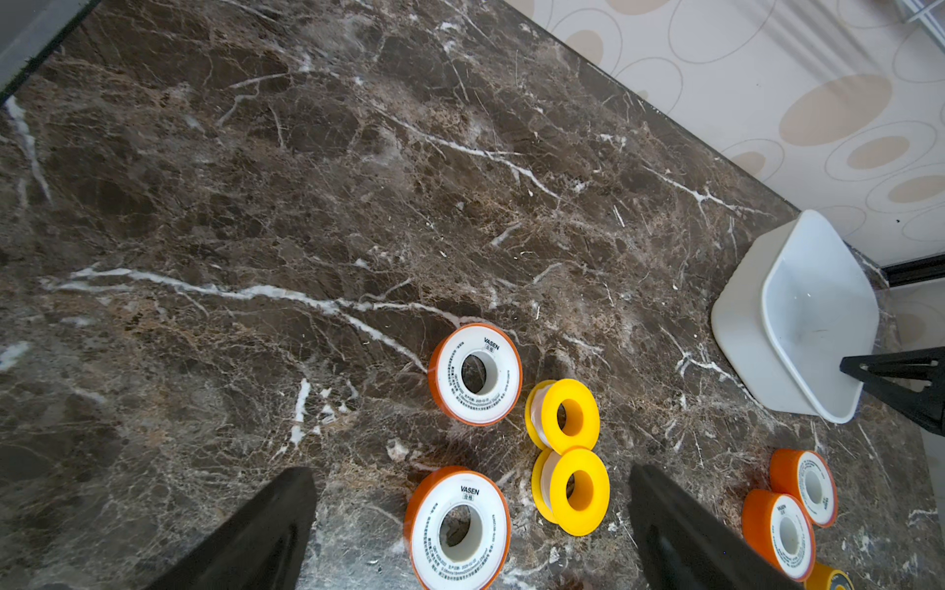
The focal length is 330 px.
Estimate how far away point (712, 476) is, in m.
0.342
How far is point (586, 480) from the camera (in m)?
0.269
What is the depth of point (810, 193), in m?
0.565
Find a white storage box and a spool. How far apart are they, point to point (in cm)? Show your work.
White storage box: pixel (795, 310), depth: about 46.3 cm
Spool: pixel (464, 566), depth: about 22.0 cm
Difference across the image: about 48.4 cm
Depth difference = 46.3 - 22.0 = 24.3 cm
Total distance = sqrt(difference across the image^2 + depth difference^2) = sqrt(48.4^2 + 24.3^2) = 54.2 cm
